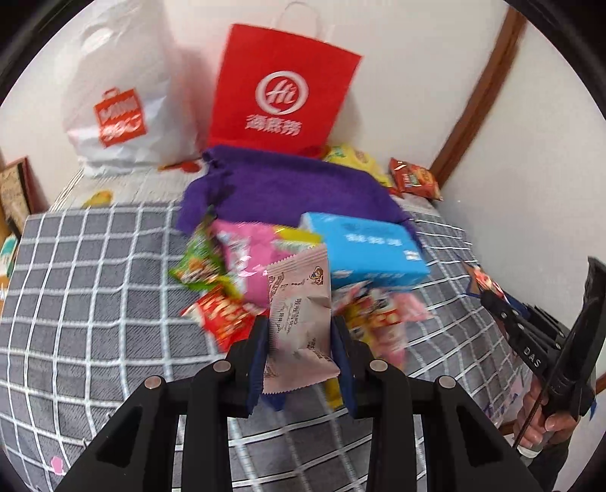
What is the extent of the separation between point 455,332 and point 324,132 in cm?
41.3

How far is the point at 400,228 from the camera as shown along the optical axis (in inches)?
11.68

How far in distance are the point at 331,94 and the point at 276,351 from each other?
415mm

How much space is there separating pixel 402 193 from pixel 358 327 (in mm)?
513

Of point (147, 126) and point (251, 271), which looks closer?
point (251, 271)

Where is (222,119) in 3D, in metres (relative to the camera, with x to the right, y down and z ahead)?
(-0.133, -0.249, 0.335)

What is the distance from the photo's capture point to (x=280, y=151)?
0.409 m

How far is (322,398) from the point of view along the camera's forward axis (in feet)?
0.575

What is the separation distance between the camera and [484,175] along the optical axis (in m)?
0.499

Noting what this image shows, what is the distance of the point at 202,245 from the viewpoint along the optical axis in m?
0.188

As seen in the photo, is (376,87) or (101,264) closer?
(101,264)

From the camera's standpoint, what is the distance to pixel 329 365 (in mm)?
89

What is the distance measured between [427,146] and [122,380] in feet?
2.783

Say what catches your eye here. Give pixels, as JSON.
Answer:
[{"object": "pale pink crinkle-edged sachet", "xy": [301, 318]}]

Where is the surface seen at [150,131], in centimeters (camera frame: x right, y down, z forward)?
(-23.3, -20.5, 26.7)

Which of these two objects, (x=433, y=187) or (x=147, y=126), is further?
(x=433, y=187)

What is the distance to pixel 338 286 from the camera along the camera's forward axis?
0.753 ft

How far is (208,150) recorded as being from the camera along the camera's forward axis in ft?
1.126
